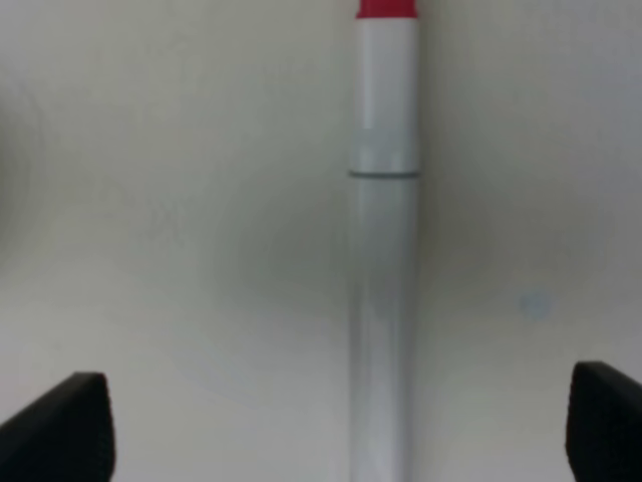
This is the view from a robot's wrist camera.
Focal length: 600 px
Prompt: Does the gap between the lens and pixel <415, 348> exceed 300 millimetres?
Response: no

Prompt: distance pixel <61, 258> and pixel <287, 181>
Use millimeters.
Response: About 65 millimetres.

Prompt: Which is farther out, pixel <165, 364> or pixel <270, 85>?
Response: That would be pixel <165, 364>.

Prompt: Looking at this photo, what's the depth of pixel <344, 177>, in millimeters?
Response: Looks like 149 millimetres.

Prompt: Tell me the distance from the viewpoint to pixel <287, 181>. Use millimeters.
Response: I'd say 151 millimetres.

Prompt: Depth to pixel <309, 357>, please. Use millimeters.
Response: About 164 millimetres from the camera.

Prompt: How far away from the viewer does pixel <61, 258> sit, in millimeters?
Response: Pixel <61, 258> sits about 163 millimetres away.

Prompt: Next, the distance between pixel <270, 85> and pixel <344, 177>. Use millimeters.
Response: Straight line: 28 millimetres.

